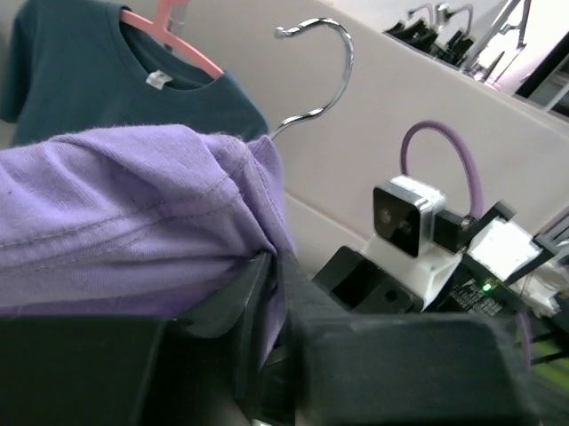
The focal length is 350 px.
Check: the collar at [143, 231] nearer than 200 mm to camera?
yep
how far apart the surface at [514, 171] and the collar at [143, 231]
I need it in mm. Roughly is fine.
~759 mm
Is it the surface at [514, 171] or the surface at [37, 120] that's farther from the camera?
The more distant is the surface at [514, 171].
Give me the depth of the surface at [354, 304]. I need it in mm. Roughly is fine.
Around 220 mm.
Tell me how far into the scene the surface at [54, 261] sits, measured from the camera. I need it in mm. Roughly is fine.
It's 105 mm away.
